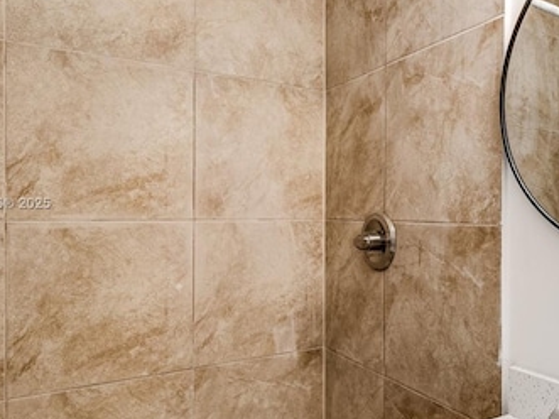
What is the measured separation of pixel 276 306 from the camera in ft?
5.16

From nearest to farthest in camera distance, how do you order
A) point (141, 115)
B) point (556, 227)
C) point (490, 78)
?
point (556, 227)
point (490, 78)
point (141, 115)

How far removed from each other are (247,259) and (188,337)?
0.27 m

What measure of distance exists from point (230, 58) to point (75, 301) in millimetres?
775

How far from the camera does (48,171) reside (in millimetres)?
1352

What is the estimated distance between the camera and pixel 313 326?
5.35 feet

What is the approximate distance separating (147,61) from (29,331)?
74 cm

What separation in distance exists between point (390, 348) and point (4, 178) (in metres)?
1.03

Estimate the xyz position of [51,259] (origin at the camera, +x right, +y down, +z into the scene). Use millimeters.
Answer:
(-541, 122, 1356)

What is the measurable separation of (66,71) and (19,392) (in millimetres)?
782

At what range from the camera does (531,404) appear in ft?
2.92

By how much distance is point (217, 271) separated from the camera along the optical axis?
1.50 metres

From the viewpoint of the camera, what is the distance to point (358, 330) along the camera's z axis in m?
1.44

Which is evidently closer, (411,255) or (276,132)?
(411,255)

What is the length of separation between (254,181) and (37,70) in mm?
596

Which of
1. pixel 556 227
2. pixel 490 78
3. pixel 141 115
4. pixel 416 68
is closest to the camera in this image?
pixel 556 227

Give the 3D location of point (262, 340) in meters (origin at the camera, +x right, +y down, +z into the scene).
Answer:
(-0.04, 0.40, 1.56)

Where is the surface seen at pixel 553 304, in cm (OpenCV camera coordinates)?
(51, 18, 86)

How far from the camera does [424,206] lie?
117 centimetres

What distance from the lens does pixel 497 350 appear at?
0.97 metres

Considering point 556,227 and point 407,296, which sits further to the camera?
point 407,296

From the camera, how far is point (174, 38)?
1.45 meters

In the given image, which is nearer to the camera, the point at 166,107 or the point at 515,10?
the point at 515,10
